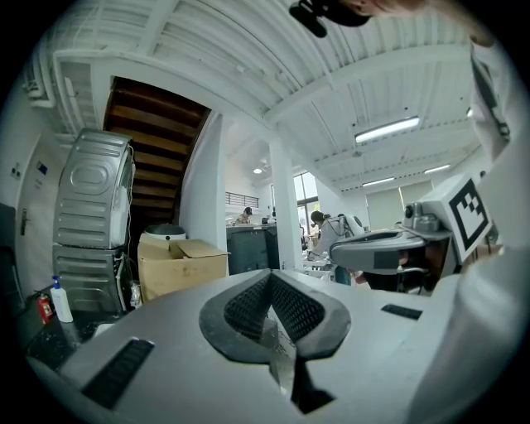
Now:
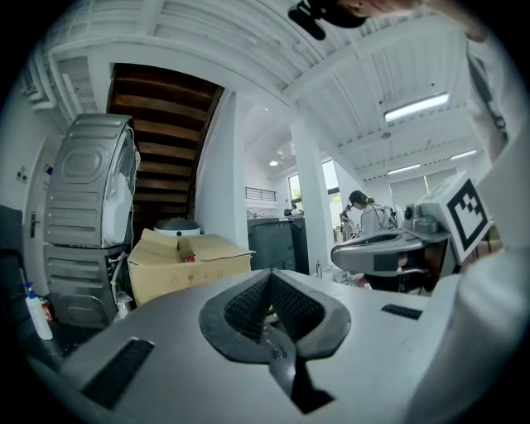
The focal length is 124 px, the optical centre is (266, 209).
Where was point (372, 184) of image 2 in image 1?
[348, 194]
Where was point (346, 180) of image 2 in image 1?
[323, 191]
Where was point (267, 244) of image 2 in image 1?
[244, 248]
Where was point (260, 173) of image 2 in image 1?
[244, 179]
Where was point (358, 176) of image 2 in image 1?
[334, 187]
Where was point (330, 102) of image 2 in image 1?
[307, 124]
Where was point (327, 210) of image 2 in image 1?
[295, 220]
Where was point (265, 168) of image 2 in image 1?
[249, 175]
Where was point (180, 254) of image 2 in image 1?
[172, 255]
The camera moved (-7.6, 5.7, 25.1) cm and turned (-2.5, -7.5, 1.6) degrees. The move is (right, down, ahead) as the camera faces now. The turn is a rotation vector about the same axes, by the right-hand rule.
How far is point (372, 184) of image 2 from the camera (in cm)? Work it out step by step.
Same point in image 1: (348, 194)
Lens distortion: too large to triangulate
Depth by eye ≈ 446.0 cm
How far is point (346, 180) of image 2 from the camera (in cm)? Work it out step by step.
Same point in image 1: (323, 191)
Lens distortion: too large to triangulate
Depth by eye ≈ 511.7 cm
